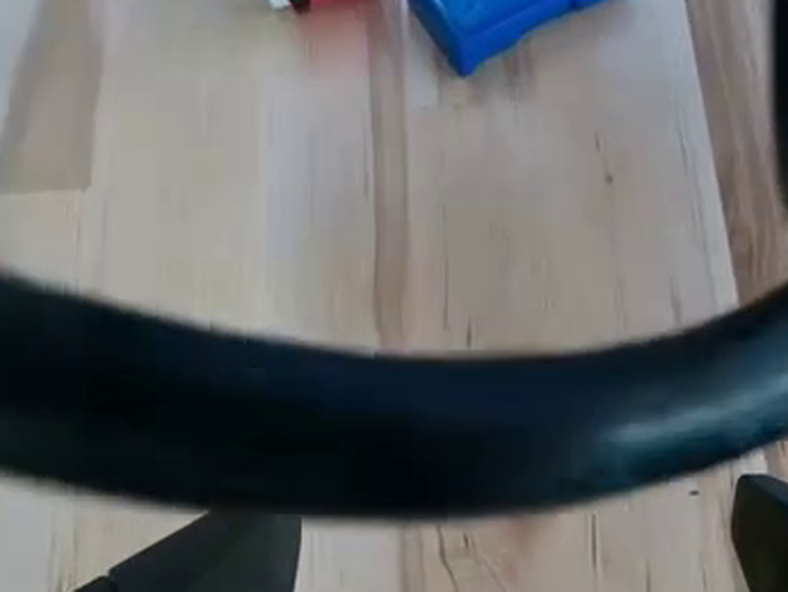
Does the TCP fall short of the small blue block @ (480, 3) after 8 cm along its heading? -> yes
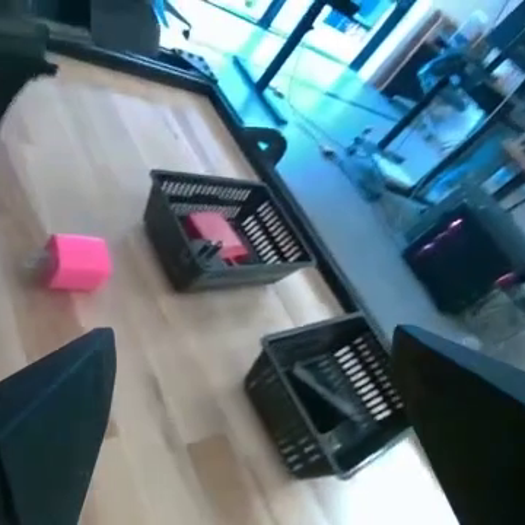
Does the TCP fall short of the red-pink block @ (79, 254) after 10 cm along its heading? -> yes
